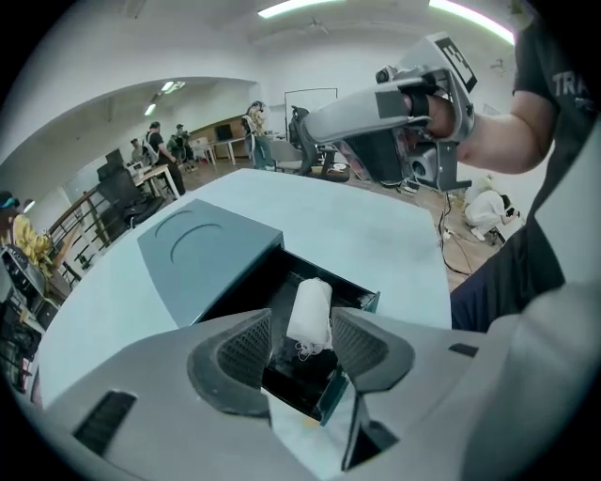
Depth estimate for the dark teal rectangular box seen at <203, 253>, please. Measure in inches. Roughly is fine. Write numbers in words.
Answer:
Six inches
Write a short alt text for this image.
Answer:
A wide-angle view of gripper jaws around a white roll at an open drawer, with people in the room beyond.
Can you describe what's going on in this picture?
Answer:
A gripper's two dark, textured jaws are on either side of a white roll-shaped item over the open drawer of a grey-teal box on a pale table. On the right, a person in a dark T-shirt holds up another grey handheld device. Several other people, along with chairs and desks, are in the large white room behind.
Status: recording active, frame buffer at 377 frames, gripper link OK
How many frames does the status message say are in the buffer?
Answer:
377 frames
